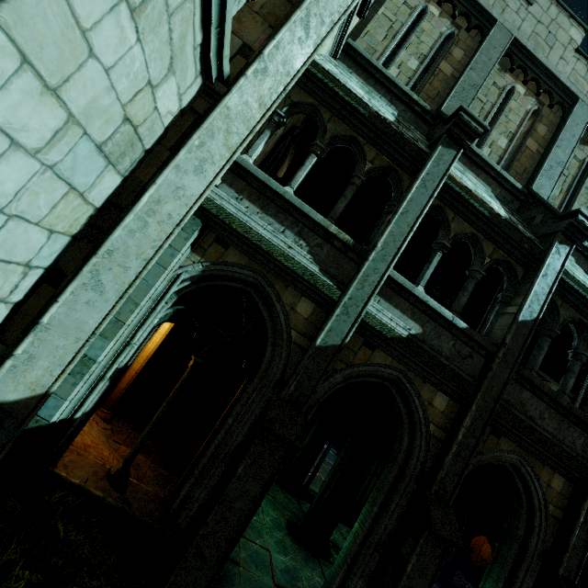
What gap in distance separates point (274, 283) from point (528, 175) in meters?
8.05

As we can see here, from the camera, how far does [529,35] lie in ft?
26.9

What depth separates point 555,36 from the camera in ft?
27.5

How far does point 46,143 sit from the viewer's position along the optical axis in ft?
7.35

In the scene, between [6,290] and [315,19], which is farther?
[315,19]

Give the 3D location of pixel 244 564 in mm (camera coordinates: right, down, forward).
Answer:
(-958, 5274, 5730)

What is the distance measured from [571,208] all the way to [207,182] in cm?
1007

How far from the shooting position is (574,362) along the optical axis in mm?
6594

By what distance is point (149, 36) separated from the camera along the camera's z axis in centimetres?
246

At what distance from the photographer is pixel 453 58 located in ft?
25.8

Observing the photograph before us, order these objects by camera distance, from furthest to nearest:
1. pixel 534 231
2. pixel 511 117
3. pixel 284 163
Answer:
pixel 284 163
pixel 511 117
pixel 534 231

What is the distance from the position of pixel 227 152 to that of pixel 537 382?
279 inches

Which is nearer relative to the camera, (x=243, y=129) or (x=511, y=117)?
(x=243, y=129)

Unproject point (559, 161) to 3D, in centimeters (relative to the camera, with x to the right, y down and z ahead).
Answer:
(725, -363, 804)

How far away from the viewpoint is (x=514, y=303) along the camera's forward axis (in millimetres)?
6066

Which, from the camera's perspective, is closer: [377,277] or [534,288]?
[377,277]

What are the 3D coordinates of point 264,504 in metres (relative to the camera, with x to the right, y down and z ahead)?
(-0.84, 5.91, 8.23)

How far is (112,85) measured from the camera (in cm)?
245

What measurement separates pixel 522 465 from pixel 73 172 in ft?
28.7

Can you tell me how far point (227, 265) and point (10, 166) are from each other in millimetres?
3054

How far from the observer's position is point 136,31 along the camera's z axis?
2.33 metres

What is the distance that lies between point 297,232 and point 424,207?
8.08ft

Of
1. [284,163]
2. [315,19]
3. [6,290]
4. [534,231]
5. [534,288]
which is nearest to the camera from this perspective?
[6,290]
